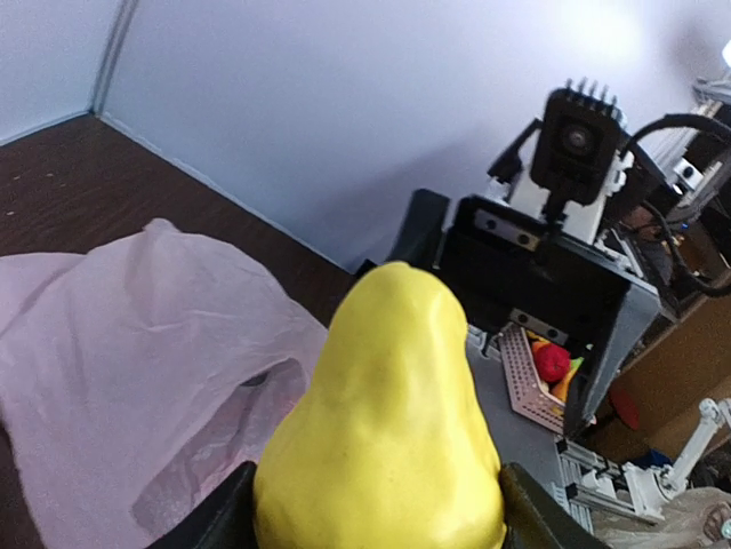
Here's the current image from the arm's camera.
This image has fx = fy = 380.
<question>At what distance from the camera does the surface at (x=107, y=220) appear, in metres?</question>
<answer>about 0.466 metres</answer>
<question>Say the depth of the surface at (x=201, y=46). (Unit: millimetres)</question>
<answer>about 569 millimetres</answer>
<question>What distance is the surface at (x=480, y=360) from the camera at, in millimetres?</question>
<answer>about 768 millimetres</answer>
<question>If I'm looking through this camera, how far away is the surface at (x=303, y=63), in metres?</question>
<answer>about 0.581 metres</answer>
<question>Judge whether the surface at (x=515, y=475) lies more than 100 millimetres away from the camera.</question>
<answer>no</answer>
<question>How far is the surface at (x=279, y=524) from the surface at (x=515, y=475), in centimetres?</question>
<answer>about 5.6 centimetres</answer>
